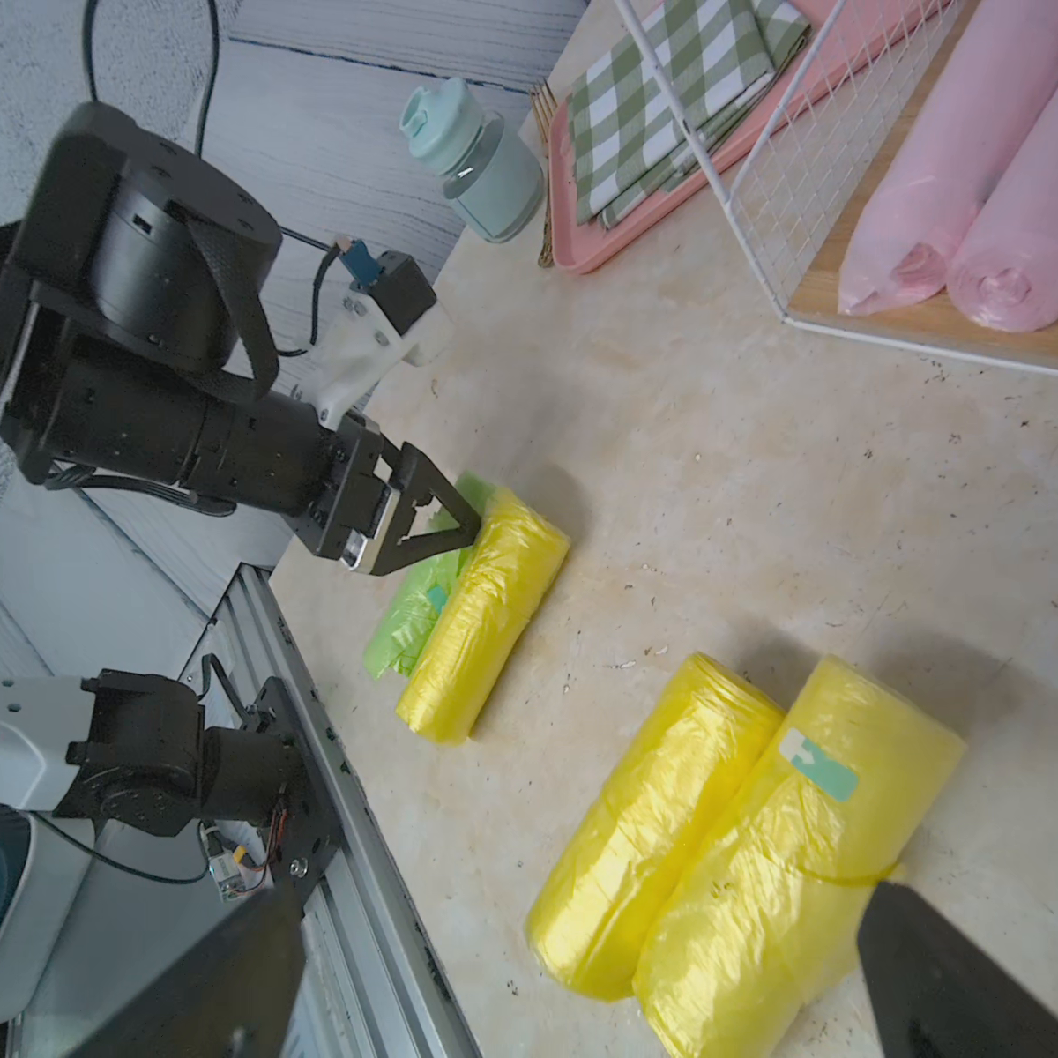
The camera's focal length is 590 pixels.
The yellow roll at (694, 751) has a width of 4cm.
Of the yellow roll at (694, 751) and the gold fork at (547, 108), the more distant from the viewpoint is the gold fork.
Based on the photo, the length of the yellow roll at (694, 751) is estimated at 13cm.
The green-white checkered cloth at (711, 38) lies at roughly 41cm from the camera.
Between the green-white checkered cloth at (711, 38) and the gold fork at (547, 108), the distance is 20cm.
